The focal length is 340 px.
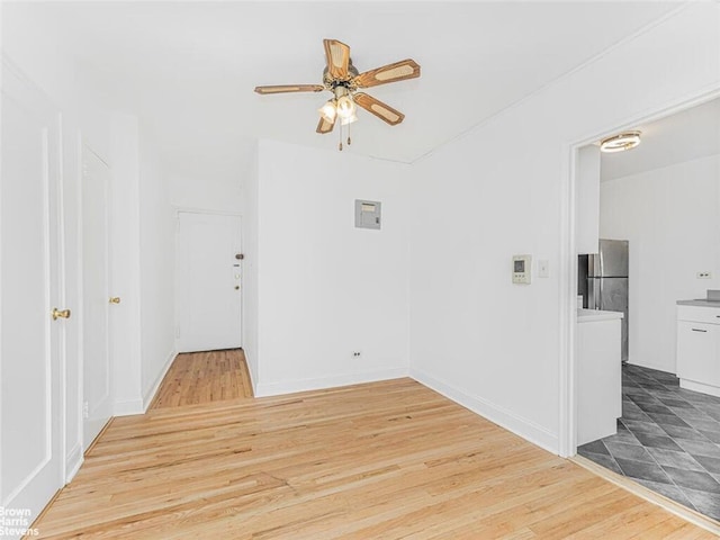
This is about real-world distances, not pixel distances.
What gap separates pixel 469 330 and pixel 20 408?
2.95 metres

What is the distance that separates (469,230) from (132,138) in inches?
120

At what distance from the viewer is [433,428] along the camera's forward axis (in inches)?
104

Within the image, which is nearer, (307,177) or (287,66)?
(287,66)

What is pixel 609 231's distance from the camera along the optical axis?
4742 millimetres

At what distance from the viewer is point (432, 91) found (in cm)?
241

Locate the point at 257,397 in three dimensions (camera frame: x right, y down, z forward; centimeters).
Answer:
(-97, 121, 323)

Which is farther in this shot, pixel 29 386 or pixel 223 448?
pixel 223 448

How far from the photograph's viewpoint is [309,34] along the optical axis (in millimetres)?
1828

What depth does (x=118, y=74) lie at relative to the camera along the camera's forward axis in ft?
7.30

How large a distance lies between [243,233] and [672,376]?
18.8ft

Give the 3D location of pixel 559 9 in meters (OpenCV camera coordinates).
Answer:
(0.97, -1.27, 1.66)

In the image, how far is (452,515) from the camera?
169 centimetres

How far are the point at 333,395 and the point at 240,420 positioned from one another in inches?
35.6

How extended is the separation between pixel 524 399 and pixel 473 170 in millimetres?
1930

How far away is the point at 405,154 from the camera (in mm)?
3672

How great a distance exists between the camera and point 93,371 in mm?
2418

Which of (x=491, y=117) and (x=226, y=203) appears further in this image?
(x=226, y=203)

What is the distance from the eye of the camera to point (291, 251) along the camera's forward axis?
3395mm

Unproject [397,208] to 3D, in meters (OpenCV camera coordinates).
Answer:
(0.43, -0.70, 3.91)

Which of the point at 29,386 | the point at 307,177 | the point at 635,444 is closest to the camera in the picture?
the point at 29,386

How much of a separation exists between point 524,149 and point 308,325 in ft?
8.07

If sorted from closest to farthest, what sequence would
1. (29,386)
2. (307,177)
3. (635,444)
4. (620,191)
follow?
1. (29,386)
2. (635,444)
3. (307,177)
4. (620,191)
